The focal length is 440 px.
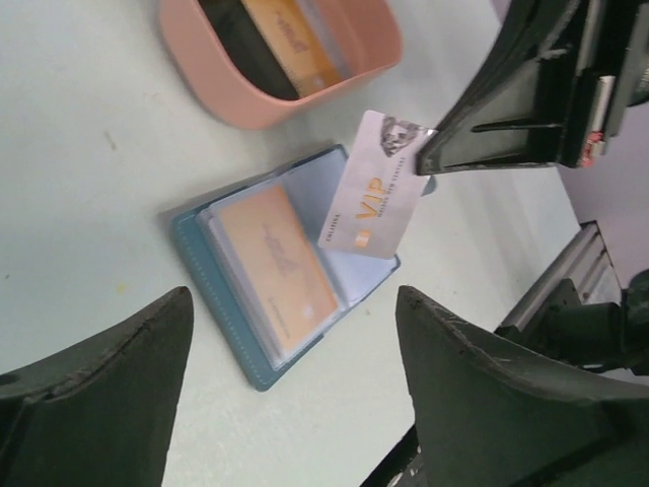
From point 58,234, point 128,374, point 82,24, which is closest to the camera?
point 128,374

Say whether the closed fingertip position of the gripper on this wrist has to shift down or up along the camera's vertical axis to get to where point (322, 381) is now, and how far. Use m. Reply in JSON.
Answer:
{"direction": "down", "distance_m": 0.066}

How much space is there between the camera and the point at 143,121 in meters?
0.225

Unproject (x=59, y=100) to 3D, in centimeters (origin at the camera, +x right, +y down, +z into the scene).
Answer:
(-12.6, -6.8, 19.8)

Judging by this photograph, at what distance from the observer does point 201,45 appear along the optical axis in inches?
8.76

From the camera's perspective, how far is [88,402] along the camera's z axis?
0.242 ft

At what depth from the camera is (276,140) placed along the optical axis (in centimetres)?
28.8

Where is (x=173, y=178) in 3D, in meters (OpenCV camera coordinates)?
(-0.081, -0.035, 0.230)

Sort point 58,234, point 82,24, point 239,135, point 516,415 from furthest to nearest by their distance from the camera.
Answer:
point 239,135
point 82,24
point 58,234
point 516,415

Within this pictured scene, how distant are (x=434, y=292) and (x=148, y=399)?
29.8 cm

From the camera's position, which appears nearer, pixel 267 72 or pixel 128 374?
pixel 128 374

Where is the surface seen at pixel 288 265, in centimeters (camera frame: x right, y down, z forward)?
(-2.1, 1.3, 25.5)

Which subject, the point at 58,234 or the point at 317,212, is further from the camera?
the point at 317,212

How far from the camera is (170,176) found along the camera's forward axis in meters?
0.229

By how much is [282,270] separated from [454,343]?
16.2 cm

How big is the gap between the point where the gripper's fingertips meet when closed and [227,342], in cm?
9.4

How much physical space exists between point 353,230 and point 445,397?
173 millimetres

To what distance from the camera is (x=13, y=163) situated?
179mm

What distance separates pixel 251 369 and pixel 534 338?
1.122 ft

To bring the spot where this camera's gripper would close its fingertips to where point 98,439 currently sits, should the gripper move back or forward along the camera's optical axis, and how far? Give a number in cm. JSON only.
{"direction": "back", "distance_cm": 7.2}

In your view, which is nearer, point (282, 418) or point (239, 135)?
point (282, 418)

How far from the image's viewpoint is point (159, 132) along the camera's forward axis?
0.230 meters

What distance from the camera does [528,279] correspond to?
1.652 feet

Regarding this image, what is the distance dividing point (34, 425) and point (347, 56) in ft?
1.151

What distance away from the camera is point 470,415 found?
8.8cm

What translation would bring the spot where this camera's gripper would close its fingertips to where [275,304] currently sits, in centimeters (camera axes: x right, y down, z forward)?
(-1.7, 1.6, 9.2)

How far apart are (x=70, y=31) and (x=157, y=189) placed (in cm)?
8.9
